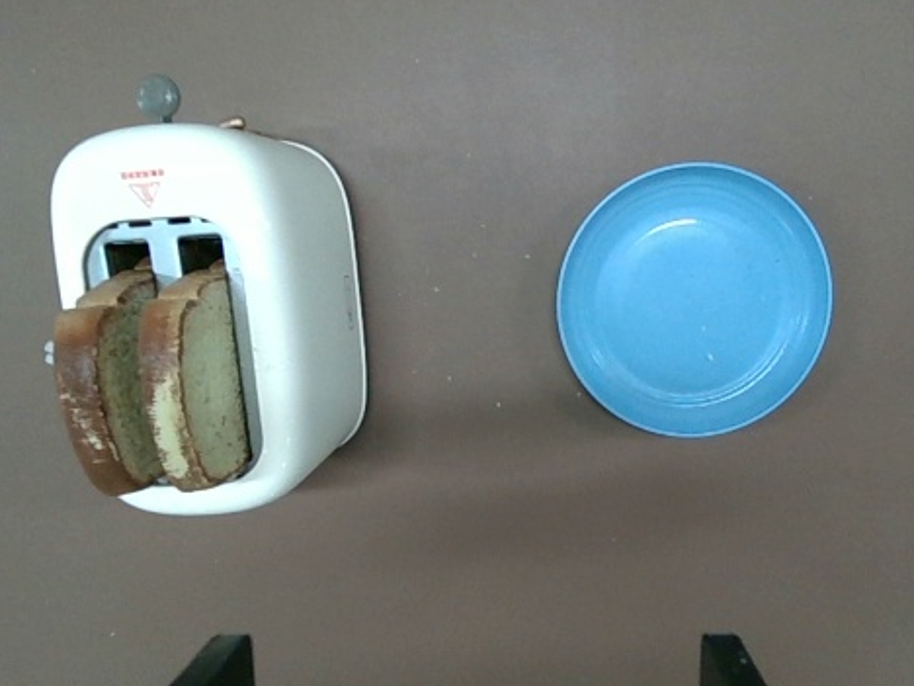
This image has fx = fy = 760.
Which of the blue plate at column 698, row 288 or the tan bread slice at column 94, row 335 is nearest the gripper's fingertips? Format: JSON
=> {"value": "tan bread slice"}
